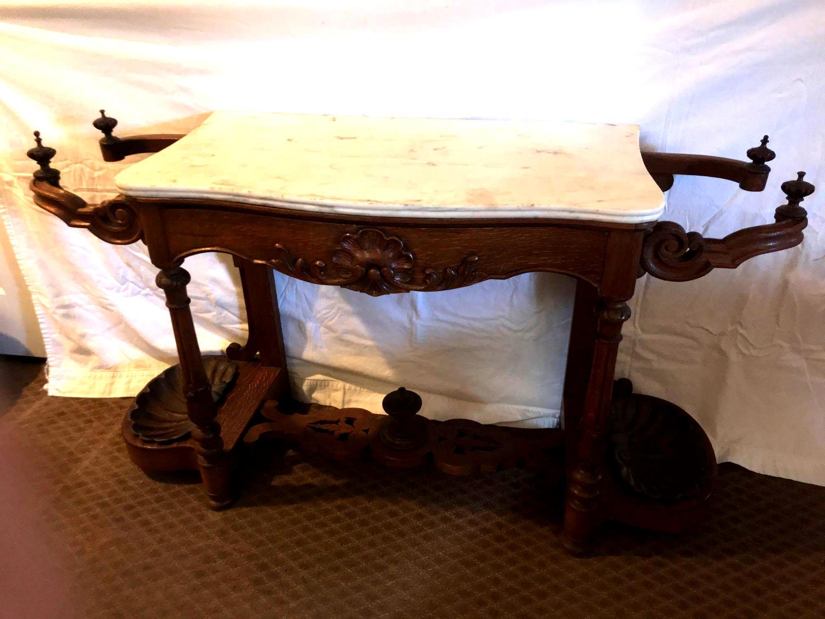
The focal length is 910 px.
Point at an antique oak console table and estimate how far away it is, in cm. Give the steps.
Pixel: (420, 243)
Endpoints: (39, 203), (796, 243)
Apparent span = sqrt((796 - 39)**2 + (243 - 203)**2) = 758 px
Actual span ~ 135.5 cm
Distance = focal length * actual span / apparent span = 910 * 135.5 / 758 = 162.7 cm
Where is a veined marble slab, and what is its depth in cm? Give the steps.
Pixel: (407, 169)
Endpoints: (127, 169), (647, 173)
Apparent span = sqrt((647 - 127)**2 + (173 - 169)**2) = 520 px
Actual span ~ 89.4 cm
Distance = focal length * actual span / apparent span = 910 * 89.4 / 520 = 156.4 cm
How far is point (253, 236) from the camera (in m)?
1.565
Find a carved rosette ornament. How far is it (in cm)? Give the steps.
Pixel: (375, 267)
Endpoints: (268, 261), (484, 275)
Apparent span = sqrt((484 - 268)**2 + (275 - 261)**2) = 216 px
Actual span ~ 36.4 cm
Distance = focal length * actual span / apparent span = 910 * 36.4 / 216 = 153.4 cm
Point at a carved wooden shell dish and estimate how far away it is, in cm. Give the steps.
Pixel: (659, 447)
Endpoints: (614, 388), (703, 497)
Apparent span = sqrt((703 - 614)**2 + (497 - 388)**2) = 141 px
Actual span ~ 30.1 cm
Distance = focal length * actual span / apparent span = 910 * 30.1 / 141 = 194.3 cm
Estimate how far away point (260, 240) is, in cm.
156.5
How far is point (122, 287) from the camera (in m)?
2.204
